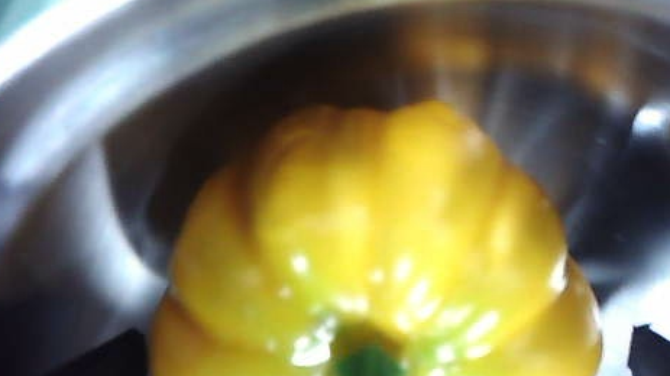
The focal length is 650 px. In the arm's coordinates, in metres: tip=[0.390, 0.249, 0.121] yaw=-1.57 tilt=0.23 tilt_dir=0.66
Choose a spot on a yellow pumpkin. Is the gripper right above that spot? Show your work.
Yellow pumpkin: at (375, 268)
Spot straight below the gripper: (391, 349)
Offset right in the image ≈ 0.001 m
Offset up in the image ≈ 0.025 m
Image right, in the arm's axes = (cos(yaw), sin(yaw)) = (cos(-1.57), sin(-1.57)) = (0.001, -1.000)
Image up, in the arm's axes = (-sin(yaw), cos(yaw)) = (1.000, 0.001)
Move = offset right × image right + offset up × image up = 0.001 × (0.001, -1.000) + 0.025 × (1.000, 0.001) = (0.025, -0.001) m
Target = tip + move = (0.390, 0.249) + (0.025, -0.001) = (0.415, 0.248) m
Distance to move = √(0.025² + (-0.001)²) = 0.025 m
Lined up (within 0.02 m)? 0.025 ≥ 0.02, so no
